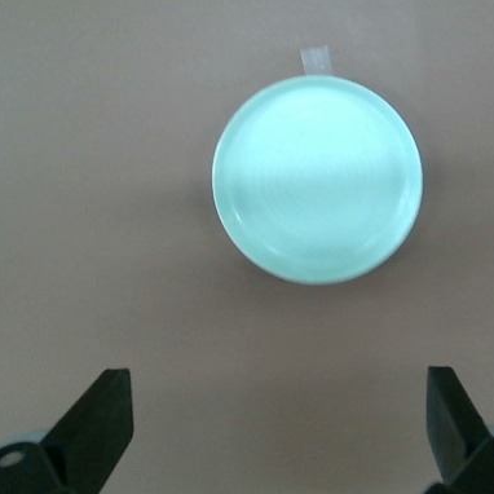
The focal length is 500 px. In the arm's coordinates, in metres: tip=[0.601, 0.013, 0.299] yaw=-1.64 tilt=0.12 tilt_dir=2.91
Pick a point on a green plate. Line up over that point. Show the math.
Green plate: at (316, 170)
Where the gripper would land: (304, 192)
Error right in the picture ≈ 0.011 m
Error up in the picture ≈ 0.020 m
Picture right, in the arm's axes = (cos(yaw), sin(yaw)) = (cos(-1.64), sin(-1.64)) = (-0.069, -0.998)
Picture up, in the arm's axes = (-sin(yaw), cos(yaw)) = (0.998, -0.069)
Move = error right × picture right + error up × picture up = 0.011 × (-0.069, -0.998) + 0.020 × (0.998, -0.069) = (0.019, -0.012) m
Goal = tip + move = (0.601, 0.013) + (0.019, -0.012) = (0.620, 0.001) m
Distance to move = √(0.019² + (-0.012)²) = 0.022 m
Lined up before moving (within 0.02 m)? 0.022 ≥ 0.02, so no
